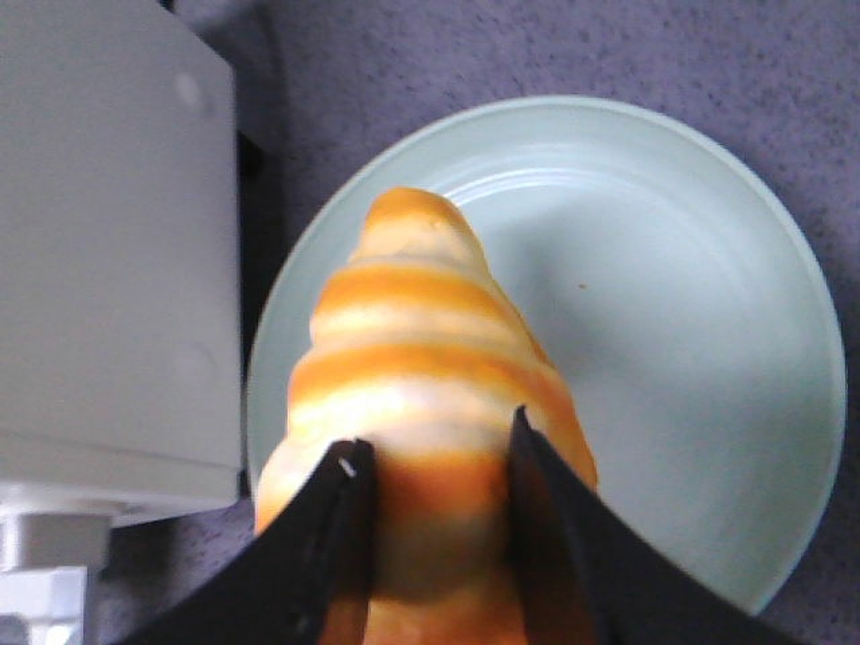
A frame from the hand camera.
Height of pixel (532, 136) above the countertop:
2.1 cm.
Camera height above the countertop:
22.3 cm.
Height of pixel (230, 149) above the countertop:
3.8 cm.
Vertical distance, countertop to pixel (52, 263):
11.2 cm.
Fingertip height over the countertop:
11.3 cm.
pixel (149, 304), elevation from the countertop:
7.7 cm.
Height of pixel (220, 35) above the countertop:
0.0 cm.
